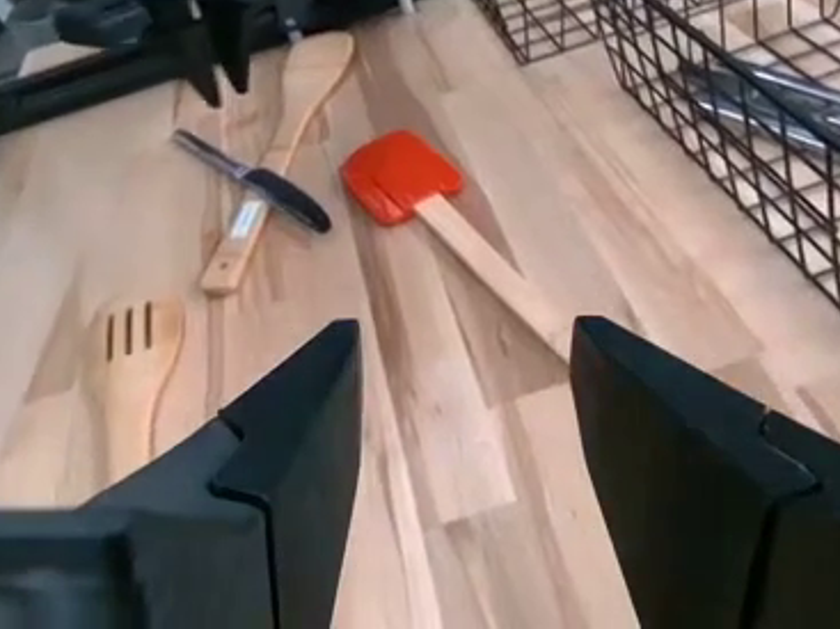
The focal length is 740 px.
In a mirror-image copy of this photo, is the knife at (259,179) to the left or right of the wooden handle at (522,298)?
Right
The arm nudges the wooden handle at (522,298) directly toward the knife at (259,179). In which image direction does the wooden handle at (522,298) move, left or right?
Left
